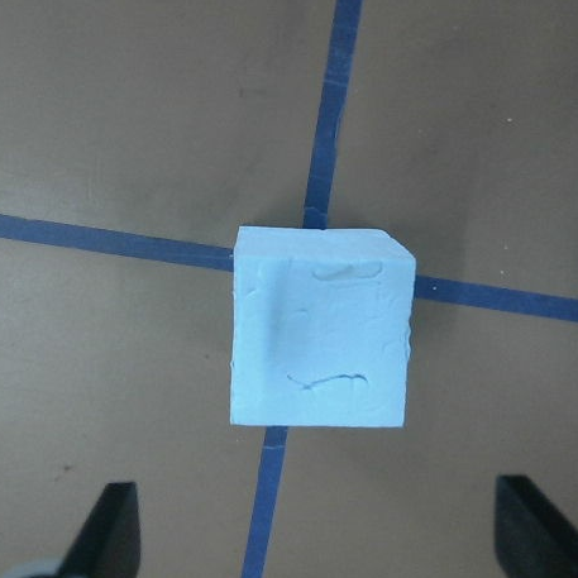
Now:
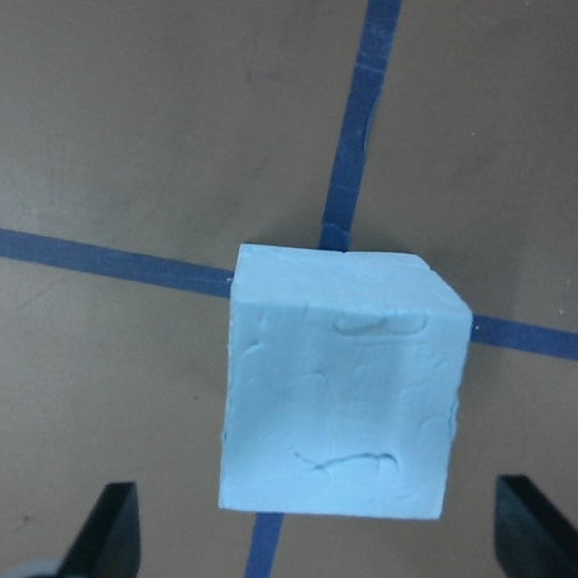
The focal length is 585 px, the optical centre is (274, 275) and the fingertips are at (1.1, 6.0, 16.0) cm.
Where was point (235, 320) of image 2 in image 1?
[238, 272]
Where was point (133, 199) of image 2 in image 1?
[152, 193]
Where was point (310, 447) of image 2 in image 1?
[299, 371]
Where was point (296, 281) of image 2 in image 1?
[284, 245]
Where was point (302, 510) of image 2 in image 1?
[295, 423]
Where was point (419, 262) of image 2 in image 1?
[382, 233]
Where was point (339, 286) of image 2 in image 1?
[317, 247]
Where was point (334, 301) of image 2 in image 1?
[312, 256]
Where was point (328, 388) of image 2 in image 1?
[310, 323]
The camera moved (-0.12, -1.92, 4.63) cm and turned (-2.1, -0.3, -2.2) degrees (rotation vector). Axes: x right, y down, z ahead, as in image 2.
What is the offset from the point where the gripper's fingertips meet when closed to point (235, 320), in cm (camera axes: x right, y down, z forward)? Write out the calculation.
In image 1: (238, 272)
Lens distortion: small
With the camera's turn undone = (238, 272) rotated by (2.1, 0.3, 2.2) degrees = (242, 249)
Disparity in y = 249 - 320 = -71 px
Pixels from centre = 249 - 275 = -26 px
Depth = (focal length * move down - pixels from centre * move ahead) / disparity = (585 * (-1.92) - (-26) * 4.63) / (-71) = (-1123.2 - (-120.38)) / (-71) = -1002.82 / (-71) = 14.1 cm
Right of the camera = (x - centre x) * depth / focal length = (235 - 274) * 14.1 / 585 = -0.9 cm
Down from the camera = (y - centre y) * depth / focal length = (320 - 275) * 14.1 / 585 = 1.1 cm
Offset = (right, down, depth) - fingertips = (-0.9, 1.1, 14.1) - (1.1, 6.0, 16.0) = (-2.0, -4.9, -1.9) cm
Would closing now pinch that exact spot? no
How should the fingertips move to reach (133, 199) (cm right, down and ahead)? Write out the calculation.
In image 1: (152, 193)
Lens distortion: small
With the camera's turn undone = (152, 193) rotated by (2.1, 0.3, 2.2) degrees = (158, 167)
Disparity in y = 167 - 199 = -32 px
Pixels from centre = 167 - 275 = -108 px
Depth = (focal length * move down - pixels from centre * move ahead) / disparity = (585 * (-1.92) - (-108) * 4.63) / (-32) = (-1123.2 - (-500.04)) / (-32) = -623.16 / (-32) = 19.5 cm
Right of the camera = (x - centre x) * depth / focal length = (133 - 274) * 19.5 / 585 = -4.7 cm
Down from the camera = (y - centre y) * depth / focal length = (199 - 275) * 19.5 / 585 = -2.5 cm
Offset = (right, down, depth) - fingertips = (-4.7, -2.5, 19.5) - (1.1, 6.0, 16.0) = (-5.8, -8.5, 3.5) cm
Would closing now pinch that exact spot? no
